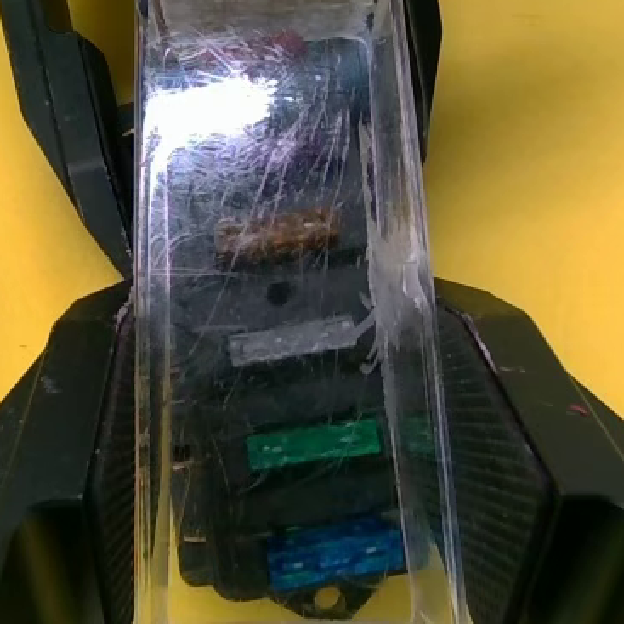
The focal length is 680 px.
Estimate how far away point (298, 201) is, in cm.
9.1
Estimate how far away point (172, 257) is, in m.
0.089
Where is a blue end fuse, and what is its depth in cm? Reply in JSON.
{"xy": [361, 548], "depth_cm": 8.4}
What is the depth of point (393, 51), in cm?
9.2
